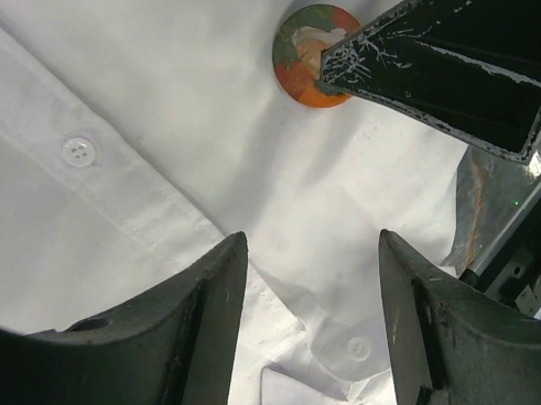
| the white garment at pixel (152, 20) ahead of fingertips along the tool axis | 2.9 inches |
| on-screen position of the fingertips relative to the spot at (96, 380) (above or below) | above |
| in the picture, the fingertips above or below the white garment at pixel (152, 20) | below |
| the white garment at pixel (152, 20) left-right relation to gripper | left |
